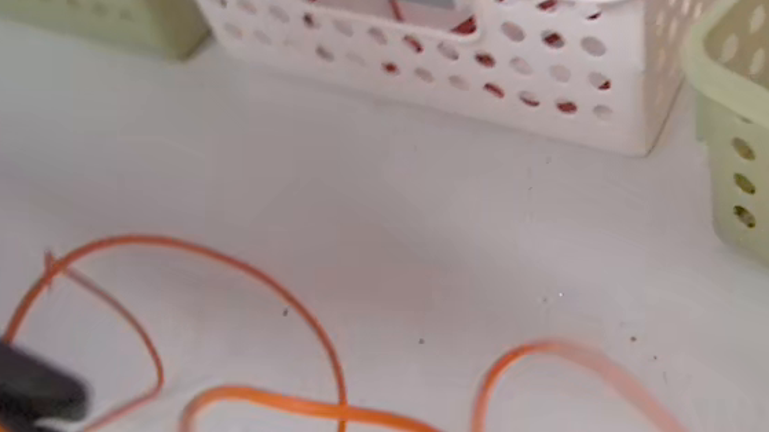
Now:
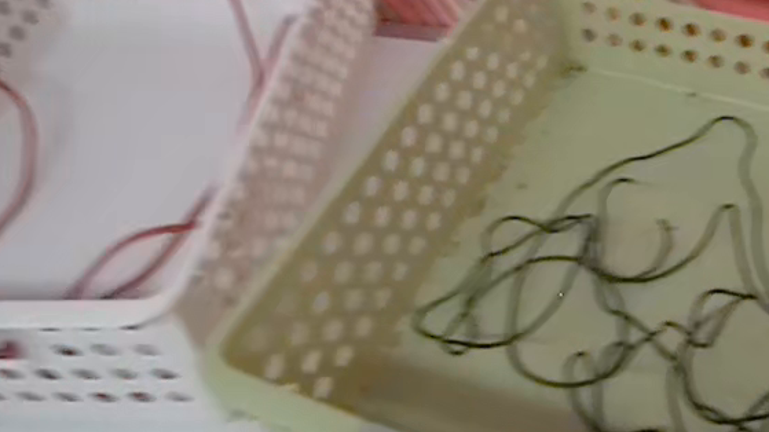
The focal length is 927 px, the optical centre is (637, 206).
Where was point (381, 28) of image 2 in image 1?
out of view
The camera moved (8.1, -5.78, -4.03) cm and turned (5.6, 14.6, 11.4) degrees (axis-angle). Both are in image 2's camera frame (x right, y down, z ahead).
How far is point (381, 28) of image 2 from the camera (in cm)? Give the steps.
Match in image 1: out of view, so can't triangulate
Estimated depth: about 57.6 cm
